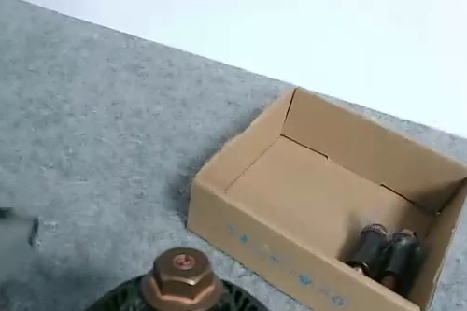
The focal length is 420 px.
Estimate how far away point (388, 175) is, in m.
0.35
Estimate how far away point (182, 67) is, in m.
0.46
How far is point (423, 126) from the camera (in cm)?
44.4
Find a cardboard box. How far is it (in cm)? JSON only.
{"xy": [285, 198], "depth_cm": 34.2}
